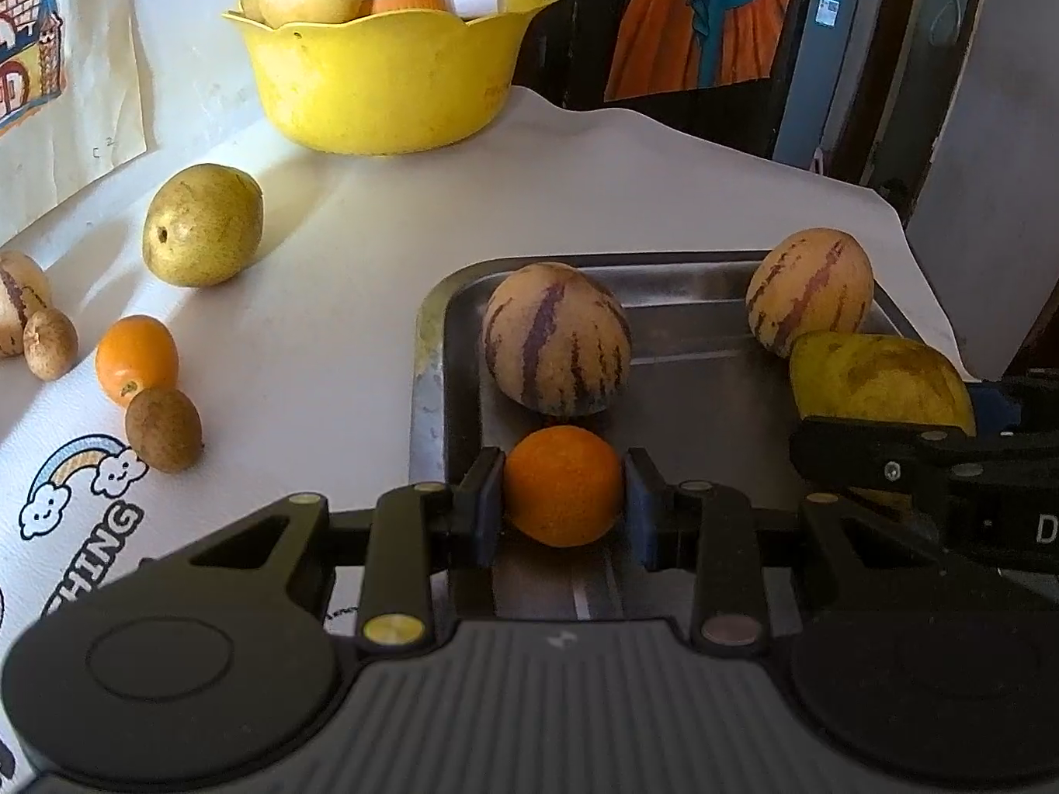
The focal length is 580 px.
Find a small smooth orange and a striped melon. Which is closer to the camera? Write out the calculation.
Small smooth orange: pixel (564, 476), depth ~ 13.4 cm
Striped melon: pixel (555, 329), depth ~ 17.1 cm
Depths: 13.4 < 17.1
Answer: small smooth orange
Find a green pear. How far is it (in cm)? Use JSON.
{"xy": [206, 217], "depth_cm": 19.5}
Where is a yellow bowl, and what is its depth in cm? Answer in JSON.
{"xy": [404, 81], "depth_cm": 28.0}
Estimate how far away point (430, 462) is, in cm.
15.9
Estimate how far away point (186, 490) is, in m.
0.147
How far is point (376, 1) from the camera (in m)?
0.274
